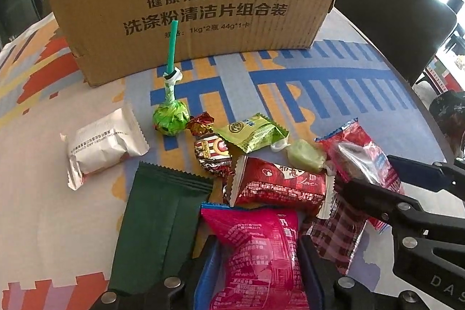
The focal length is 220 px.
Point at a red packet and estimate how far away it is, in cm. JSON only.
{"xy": [280, 185], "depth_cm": 12.4}
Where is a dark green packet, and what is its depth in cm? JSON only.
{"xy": [157, 221], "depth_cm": 11.8}
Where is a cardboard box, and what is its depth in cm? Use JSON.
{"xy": [189, 2], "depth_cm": 11.5}
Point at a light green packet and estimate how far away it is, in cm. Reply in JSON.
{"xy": [254, 131], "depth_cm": 13.5}
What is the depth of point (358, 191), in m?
0.128
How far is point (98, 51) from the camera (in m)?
0.119
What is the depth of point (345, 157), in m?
0.137
